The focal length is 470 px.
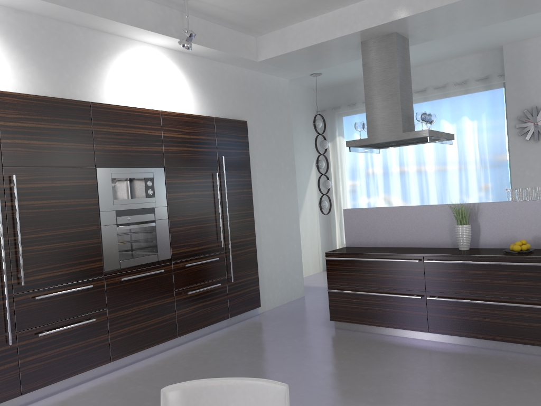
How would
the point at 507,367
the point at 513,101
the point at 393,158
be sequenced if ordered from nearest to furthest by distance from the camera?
1. the point at 507,367
2. the point at 513,101
3. the point at 393,158

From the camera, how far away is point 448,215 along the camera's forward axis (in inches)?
189

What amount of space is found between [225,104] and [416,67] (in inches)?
152

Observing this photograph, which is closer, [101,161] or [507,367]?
[507,367]

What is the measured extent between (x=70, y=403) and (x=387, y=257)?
313 centimetres

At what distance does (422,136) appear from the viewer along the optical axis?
4986 mm

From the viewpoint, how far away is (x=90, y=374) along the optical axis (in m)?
4.20

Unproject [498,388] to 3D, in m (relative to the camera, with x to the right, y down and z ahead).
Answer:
(1.66, 1.35, 3.41)

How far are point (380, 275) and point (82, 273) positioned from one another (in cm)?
286

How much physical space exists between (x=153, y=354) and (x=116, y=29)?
10.5 ft

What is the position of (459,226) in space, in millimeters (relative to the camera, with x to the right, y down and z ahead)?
(1840, 228, 4551)

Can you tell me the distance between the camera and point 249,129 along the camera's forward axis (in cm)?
612

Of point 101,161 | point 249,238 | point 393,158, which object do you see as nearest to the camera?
point 101,161

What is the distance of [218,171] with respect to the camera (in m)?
5.55

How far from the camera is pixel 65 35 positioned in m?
4.18

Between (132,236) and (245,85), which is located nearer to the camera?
(132,236)

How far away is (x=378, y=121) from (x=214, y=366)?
10.3 ft

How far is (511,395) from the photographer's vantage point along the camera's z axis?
3.30 meters

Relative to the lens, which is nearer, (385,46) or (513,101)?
(385,46)

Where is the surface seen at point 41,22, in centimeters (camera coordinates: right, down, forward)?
(-196, -154, 401)

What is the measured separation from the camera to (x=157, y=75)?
16.3ft

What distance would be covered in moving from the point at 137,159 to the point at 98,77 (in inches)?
33.3

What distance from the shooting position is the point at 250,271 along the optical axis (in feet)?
19.4
